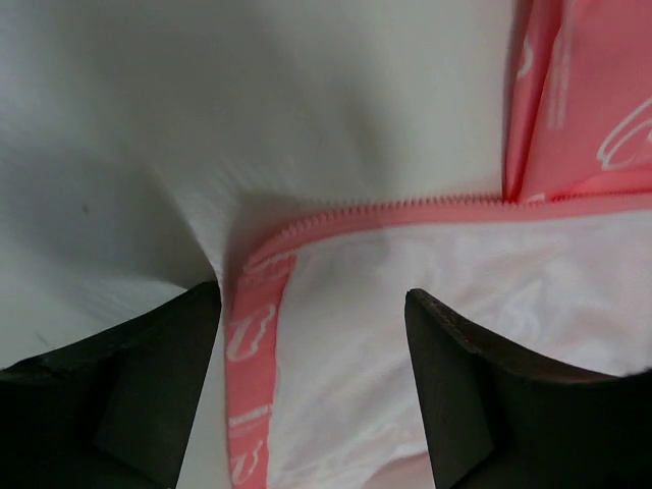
> Give the 3D distance separating the point at 192,128 and the point at 414,165. Answer in cm. A rough figure will do. Leave out the unit.
8
> Give the 3D distance separating the point at 484,440 and the point at 568,241. Answer in cm. A rough figure will do. Leave out the unit.
17
> Give the 3D distance separating the point at 41,370 and the point at 275,301. Answer in cm. A rough figure will do. Leave out the unit.
9
> I wonder if the point at 192,128 is further away from the camera than the point at 275,301.
No
> Would you say the point at 177,284 sits under 9 cm away from the camera?
No
> Depth comparison between the point at 568,241 and the point at 414,165: which is farther?
point at 568,241
